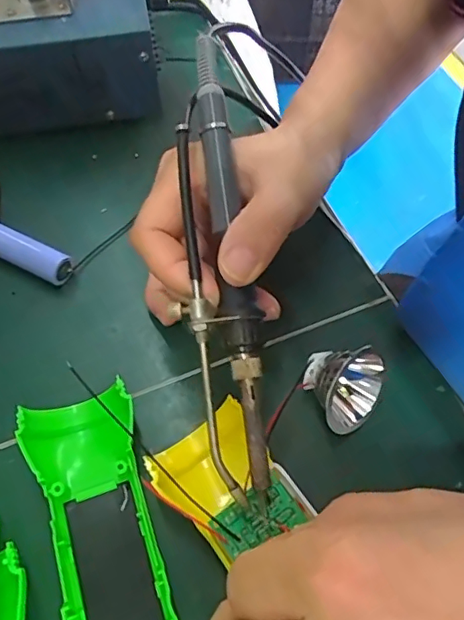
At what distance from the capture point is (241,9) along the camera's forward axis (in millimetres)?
1241

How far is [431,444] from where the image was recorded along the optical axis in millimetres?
272

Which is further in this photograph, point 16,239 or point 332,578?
point 16,239

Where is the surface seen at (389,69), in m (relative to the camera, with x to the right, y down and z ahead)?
(0.092, -0.141, 0.311)

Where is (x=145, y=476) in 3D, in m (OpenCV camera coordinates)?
(-0.038, 0.072, 0.234)

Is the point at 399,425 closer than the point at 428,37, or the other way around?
the point at 399,425

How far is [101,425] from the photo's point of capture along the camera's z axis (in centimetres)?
26.4

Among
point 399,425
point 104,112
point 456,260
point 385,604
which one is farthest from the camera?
point 104,112

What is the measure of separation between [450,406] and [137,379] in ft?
0.530

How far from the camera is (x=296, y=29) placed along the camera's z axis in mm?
1292

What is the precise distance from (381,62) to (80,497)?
0.932ft

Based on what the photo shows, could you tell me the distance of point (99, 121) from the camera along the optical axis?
36.0 cm

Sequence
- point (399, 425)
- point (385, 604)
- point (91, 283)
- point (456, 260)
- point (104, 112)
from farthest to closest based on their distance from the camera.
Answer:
point (104, 112) → point (91, 283) → point (399, 425) → point (456, 260) → point (385, 604)

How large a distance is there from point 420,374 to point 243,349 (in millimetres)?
115

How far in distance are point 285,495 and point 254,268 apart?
0.097m

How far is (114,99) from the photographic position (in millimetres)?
349

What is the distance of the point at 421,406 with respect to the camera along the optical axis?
0.918 ft

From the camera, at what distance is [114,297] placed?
305 mm

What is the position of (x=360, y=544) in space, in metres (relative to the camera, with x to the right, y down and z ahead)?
(0.035, 0.065, 0.151)

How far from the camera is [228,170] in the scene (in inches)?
9.42

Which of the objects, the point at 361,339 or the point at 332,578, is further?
the point at 361,339

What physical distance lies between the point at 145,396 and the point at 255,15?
1203mm

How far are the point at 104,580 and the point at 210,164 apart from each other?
0.272 meters
